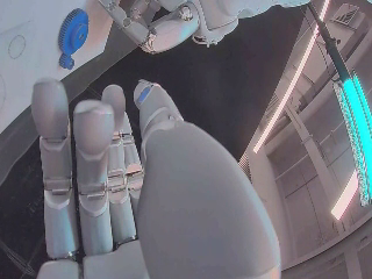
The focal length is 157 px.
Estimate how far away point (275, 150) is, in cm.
264.8
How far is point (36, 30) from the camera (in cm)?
13.4
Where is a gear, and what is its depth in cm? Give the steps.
Position in the image: (72, 34)
Endpoints: (73, 10), (73, 53)
Span in the image = 53 - 10 = 43 px
True span: about 5.6 cm
Distance = focal length * true span / span in the image = 157 * 5.6 / 43 = 20.4 cm
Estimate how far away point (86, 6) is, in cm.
20.1
